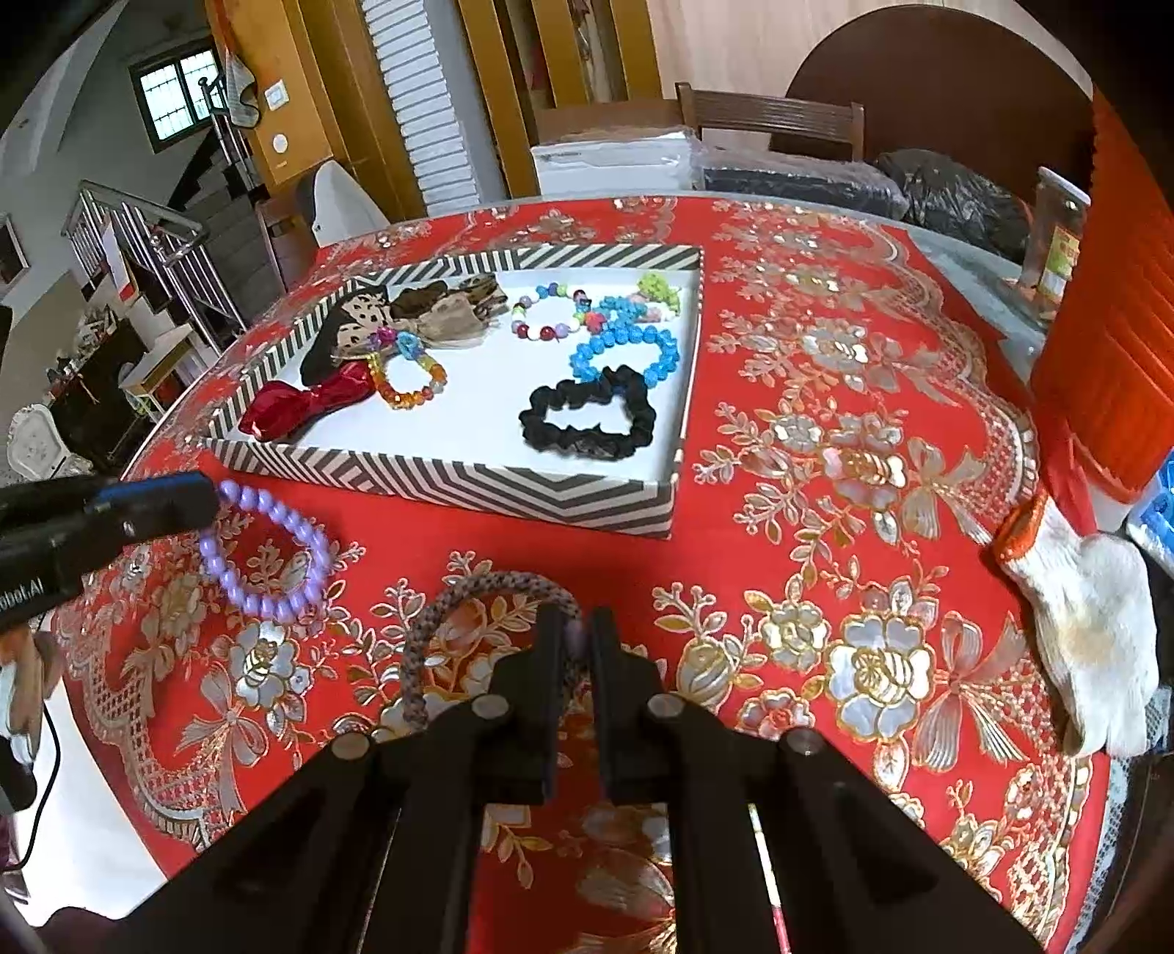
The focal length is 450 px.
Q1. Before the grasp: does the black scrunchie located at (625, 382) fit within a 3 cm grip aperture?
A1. no

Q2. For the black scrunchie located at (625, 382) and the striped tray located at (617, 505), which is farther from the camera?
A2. The farther one is the black scrunchie.

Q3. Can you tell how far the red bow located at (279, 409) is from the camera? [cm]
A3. That's 25.5 cm.

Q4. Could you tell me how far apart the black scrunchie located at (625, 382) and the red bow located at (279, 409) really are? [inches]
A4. 8.9 in

